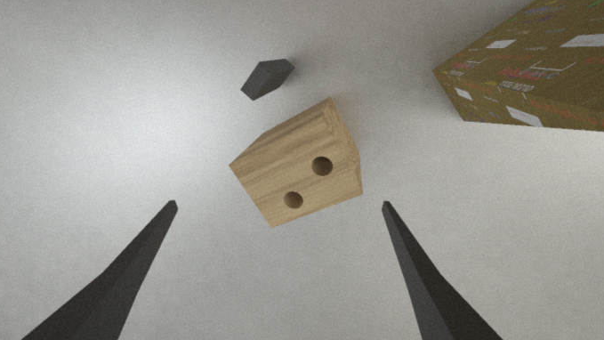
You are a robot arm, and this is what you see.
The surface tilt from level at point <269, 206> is 0°.
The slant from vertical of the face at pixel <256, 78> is 89°.
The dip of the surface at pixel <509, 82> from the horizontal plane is 90°.
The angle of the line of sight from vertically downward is 28°.
